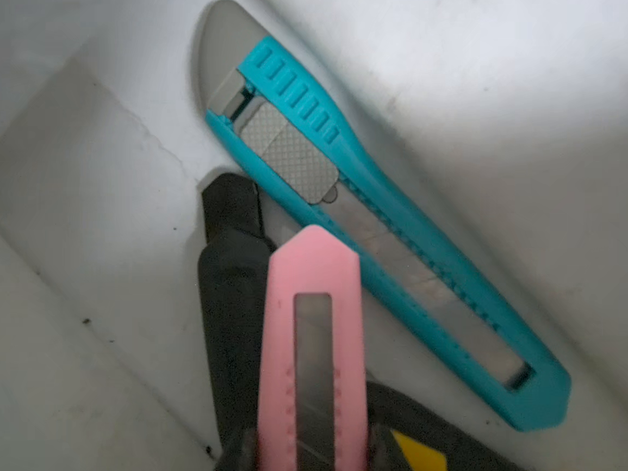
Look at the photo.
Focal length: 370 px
1. How far does the pink art knife at (313,297) lie from the point of view of this shot, in mm? Just the number.
87
2. How far into the scene is point (292,56), counting from the camera, in mm? Just the number.
119
3. Please report the distance between the lens and point (174,281). (in mm) Just the number.
133
4. How far away from the viewer does point (327,305) sit, in mm? Just the number.
87
